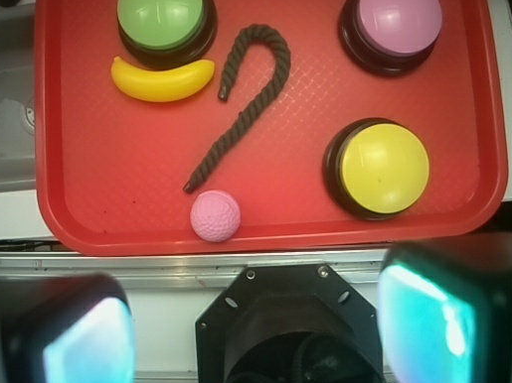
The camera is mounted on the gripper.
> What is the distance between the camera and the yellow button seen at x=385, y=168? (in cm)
25.9 cm
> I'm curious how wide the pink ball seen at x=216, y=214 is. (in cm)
4.0 cm
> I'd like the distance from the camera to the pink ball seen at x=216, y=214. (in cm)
25.7 cm
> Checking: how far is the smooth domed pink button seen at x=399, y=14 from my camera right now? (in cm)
26.7 cm
